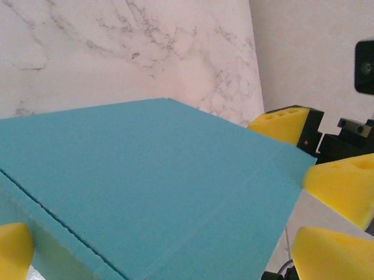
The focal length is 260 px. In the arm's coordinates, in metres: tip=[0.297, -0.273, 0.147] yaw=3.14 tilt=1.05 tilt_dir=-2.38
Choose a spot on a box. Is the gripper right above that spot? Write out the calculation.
Box: pixel (147, 179)
Spot straight below the gripper: (163, 239)
Gap right in the image: about 0.012 m (measured in the arm's xy plane; from this camera angle, the point appears left of the landing spot)
Gap up in the image: about 0.023 m
Image right, in the arm's axes = (cos(yaw), sin(yaw)) = (cos(3.14), sin(3.14)) = (-1.000, 0.002)
Image up, in the arm's axes = (-sin(yaw), cos(yaw)) = (-0.002, -1.000)
Move = gap right * image right + gap up * image up = 0.012 * (-1.000, 0.002) + 0.023 * (-0.002, -1.000) = (-0.012, -0.023) m
Goal = tip + move = (0.297, -0.273) + (-0.012, -0.023) = (0.285, -0.296) m
Distance to move = sqrt((-0.012)^2 + (-0.023)^2) = 0.026 m
Lined up (within 0.02 m)? 0.026 >= 0.02, so no
